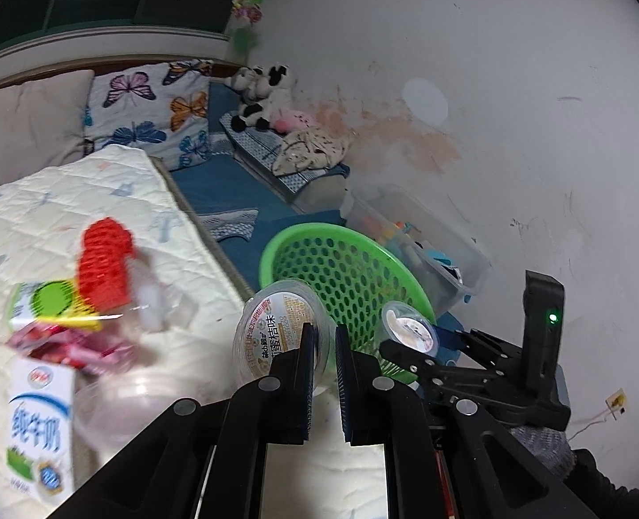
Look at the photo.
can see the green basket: 1
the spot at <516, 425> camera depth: 121 mm
